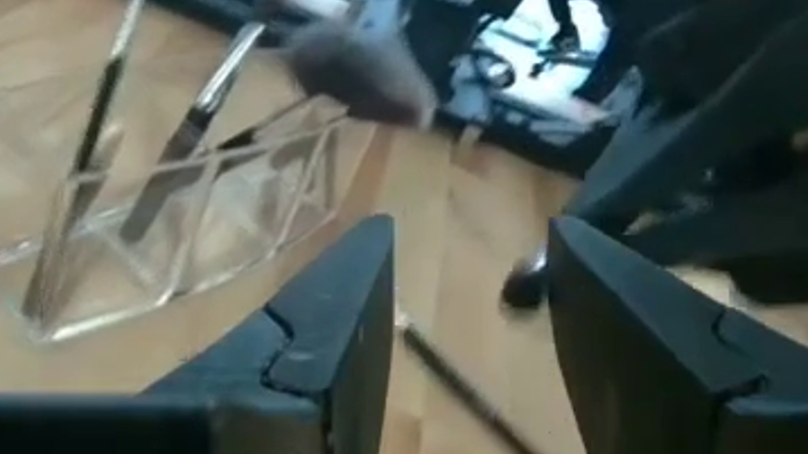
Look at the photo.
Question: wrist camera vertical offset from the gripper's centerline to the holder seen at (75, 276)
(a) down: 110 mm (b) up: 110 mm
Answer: (a) down: 110 mm

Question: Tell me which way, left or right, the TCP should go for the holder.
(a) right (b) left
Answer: (b) left

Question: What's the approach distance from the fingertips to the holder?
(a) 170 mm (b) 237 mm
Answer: (a) 170 mm

